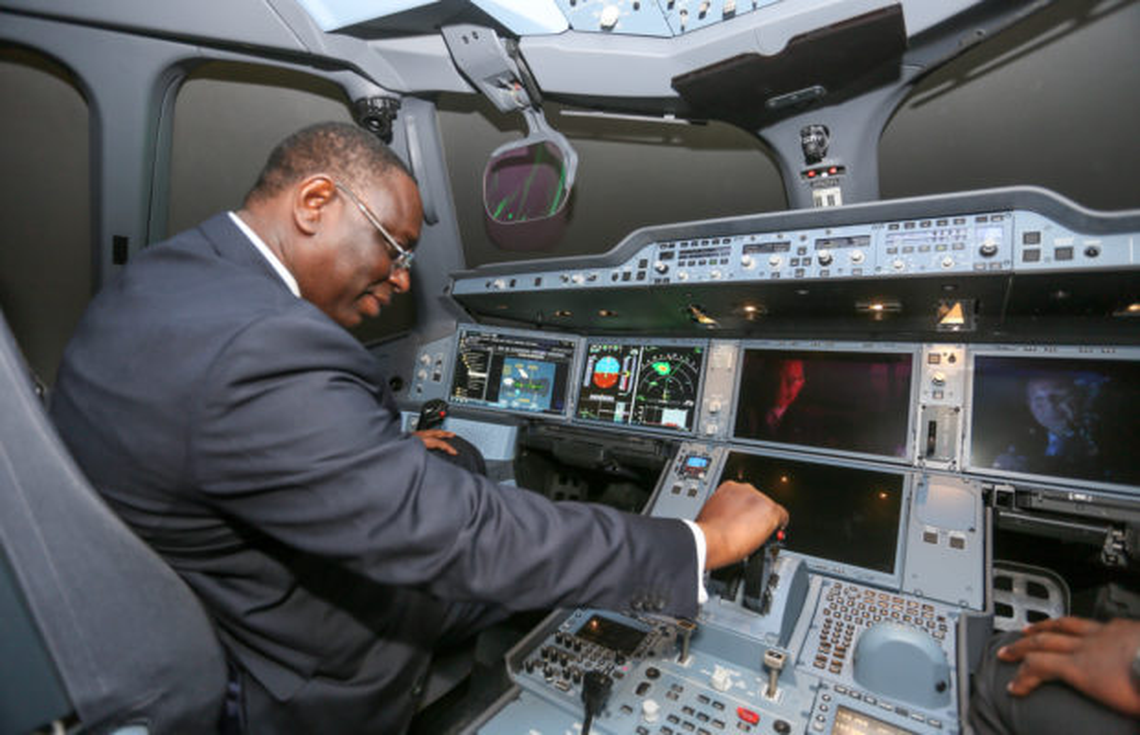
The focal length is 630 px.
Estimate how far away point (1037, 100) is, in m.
1.192
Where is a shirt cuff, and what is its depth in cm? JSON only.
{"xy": [699, 561], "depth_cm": 63.1}
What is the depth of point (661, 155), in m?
1.646
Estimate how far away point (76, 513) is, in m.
0.510
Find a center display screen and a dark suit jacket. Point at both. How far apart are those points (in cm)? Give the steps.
Center display screen: pixel (830, 508), depth ≈ 119.3 cm
Dark suit jacket: pixel (317, 486), depth ≈ 52.7 cm
Offset across the image ≈ 72.9 cm
Depth offset = 119.3 − 52.7 = 66.6 cm
Total distance = √(offset across the image² + depth offset²) = √(72.9² + 66.6²) = 98.7 cm
